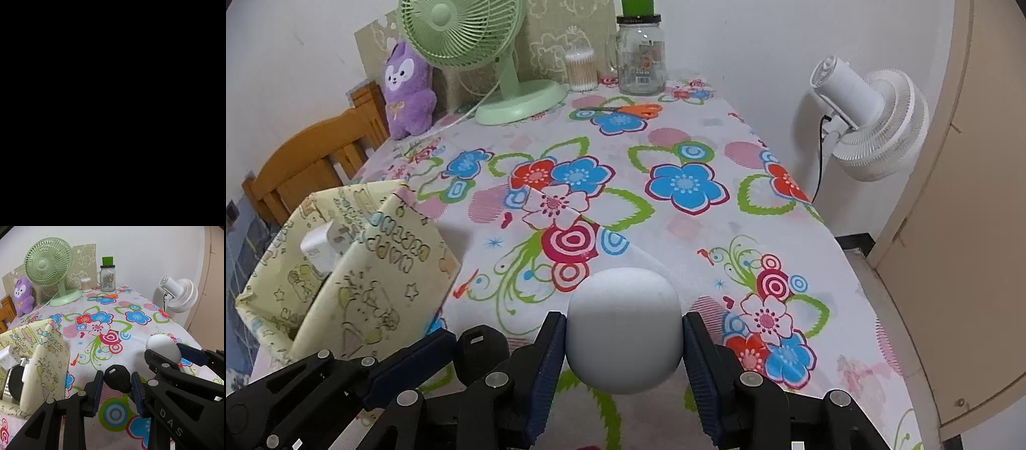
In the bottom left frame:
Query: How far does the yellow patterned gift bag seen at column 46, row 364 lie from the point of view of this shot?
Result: 11.6 centimeters.
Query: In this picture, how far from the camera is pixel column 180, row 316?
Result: 104.1 centimeters.
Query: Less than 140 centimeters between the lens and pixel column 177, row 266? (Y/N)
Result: Y.
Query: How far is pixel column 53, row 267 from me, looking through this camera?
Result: 27.9 centimeters.
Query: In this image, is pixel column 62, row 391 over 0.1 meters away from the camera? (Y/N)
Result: Y.
